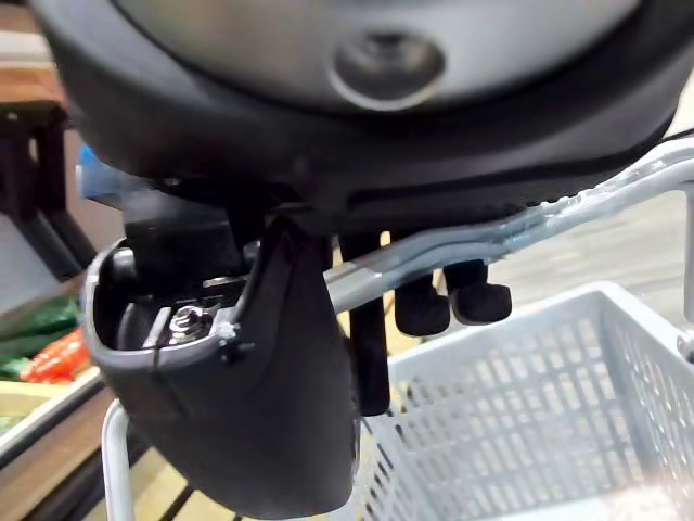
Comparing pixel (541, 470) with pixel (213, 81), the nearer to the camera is pixel (213, 81).
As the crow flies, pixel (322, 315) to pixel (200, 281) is 0.03 m.
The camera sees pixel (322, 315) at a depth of 0.07 m.
